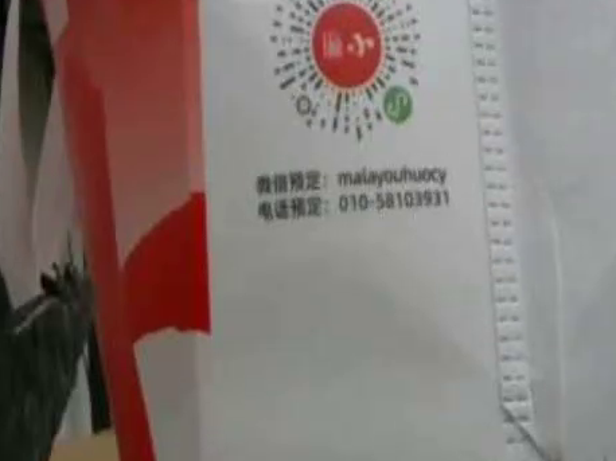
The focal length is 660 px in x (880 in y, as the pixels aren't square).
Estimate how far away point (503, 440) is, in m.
0.190
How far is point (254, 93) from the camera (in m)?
0.198
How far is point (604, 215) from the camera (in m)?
0.199
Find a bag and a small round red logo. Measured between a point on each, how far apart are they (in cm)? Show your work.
Bag: pixel (418, 81), depth ≈ 20.1 cm
Small round red logo: pixel (347, 34), depth ≈ 20.2 cm
Gap across the image ≈ 2.4 cm
Depth gap = 20.2 - 20.1 = 0.1 cm
Distance = √(gap across the image² + depth gap²) = √(2.4² + 0.1²) = 2.4 cm
